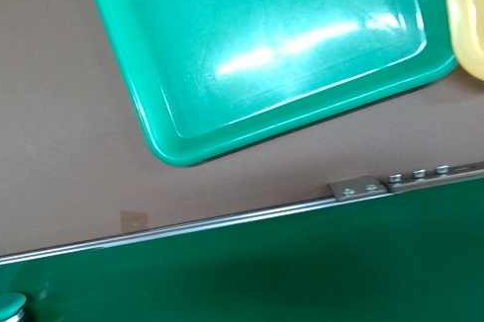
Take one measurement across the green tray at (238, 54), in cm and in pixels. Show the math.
Actual span ≈ 25.2 cm
Edges: (120, 64), (454, 64)
Apparent span = 454 − 120 = 334 px
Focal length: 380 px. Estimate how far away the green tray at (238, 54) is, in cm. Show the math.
Depth = focal length × actual span / apparent span = 380 × 25.2 / 334 = 28.7 cm
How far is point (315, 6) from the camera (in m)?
0.296
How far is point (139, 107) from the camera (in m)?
0.323
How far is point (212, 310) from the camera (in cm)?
29.8
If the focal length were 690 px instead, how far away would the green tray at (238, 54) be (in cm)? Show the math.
Depth = focal length × actual span / apparent span = 690 × 25.2 / 334 = 52.1 cm
